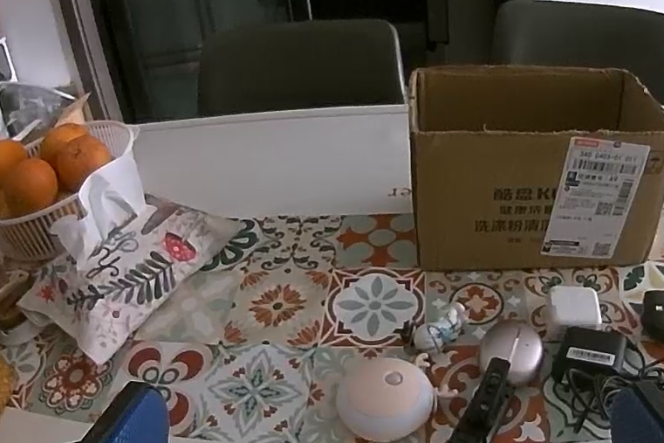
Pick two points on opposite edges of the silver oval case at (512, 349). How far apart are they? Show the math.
Actual size: about 5.0 cm
Edges: (485, 334), (540, 366)
Size in pixels = sqrt((540 - 485)^2 + (366 - 334)^2) = 64 px
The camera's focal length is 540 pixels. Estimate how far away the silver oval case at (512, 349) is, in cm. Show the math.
Depth = focal length * actual size / size in pixels = 540 * 5.0 / 64 = 42.2 cm
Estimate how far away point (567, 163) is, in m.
0.431
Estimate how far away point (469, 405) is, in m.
0.362
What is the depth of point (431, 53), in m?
1.868
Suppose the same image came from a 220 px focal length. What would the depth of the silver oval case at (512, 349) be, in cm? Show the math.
Depth = focal length * actual size / size in pixels = 220 * 5.0 / 64 = 17.2 cm
